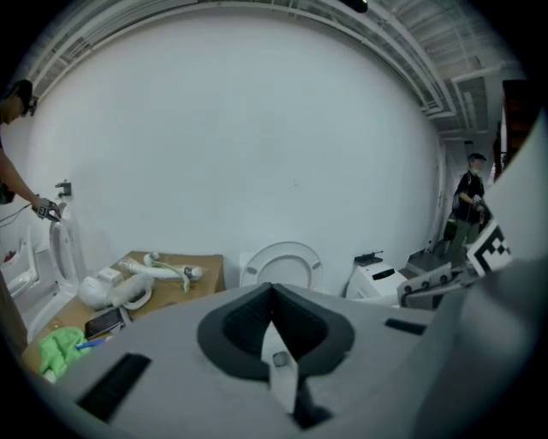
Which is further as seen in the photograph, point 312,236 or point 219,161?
point 312,236

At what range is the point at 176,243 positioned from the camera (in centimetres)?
57.5

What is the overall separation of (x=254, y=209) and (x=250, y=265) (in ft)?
0.937

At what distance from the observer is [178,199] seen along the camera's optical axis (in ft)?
1.774

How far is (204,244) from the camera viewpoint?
2.003 ft

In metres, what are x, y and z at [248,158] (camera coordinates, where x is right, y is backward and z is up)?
(-0.118, -0.580, 0.294)

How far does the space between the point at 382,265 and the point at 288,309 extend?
118.7cm

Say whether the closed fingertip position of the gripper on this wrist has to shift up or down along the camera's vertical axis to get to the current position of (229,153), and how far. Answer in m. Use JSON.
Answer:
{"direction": "up", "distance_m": 0.363}

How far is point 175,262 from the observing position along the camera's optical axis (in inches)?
20.72

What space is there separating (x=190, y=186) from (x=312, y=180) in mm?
622

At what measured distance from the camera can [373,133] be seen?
2.324 feet

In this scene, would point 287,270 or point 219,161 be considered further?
point 219,161

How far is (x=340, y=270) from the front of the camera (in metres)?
0.882

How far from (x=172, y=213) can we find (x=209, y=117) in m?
0.508

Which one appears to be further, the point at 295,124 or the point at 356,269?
the point at 356,269

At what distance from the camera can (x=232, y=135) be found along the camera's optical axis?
53.7 centimetres

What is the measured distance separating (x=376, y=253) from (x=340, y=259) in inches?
15.91

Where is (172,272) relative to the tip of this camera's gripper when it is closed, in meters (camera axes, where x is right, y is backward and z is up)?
(-0.415, -0.312, -0.160)

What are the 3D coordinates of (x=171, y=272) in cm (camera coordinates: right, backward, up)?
(-41.1, -42.2, -21.4)

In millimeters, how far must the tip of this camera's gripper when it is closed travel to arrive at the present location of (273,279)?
422

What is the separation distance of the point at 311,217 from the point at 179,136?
808 mm

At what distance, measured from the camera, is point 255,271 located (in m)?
0.453

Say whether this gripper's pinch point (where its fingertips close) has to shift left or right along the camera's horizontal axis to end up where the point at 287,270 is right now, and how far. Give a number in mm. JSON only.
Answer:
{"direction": "right", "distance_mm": 48}

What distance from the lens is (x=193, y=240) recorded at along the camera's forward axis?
1.950 feet

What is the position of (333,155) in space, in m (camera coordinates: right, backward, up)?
(0.352, -0.673, 0.374)
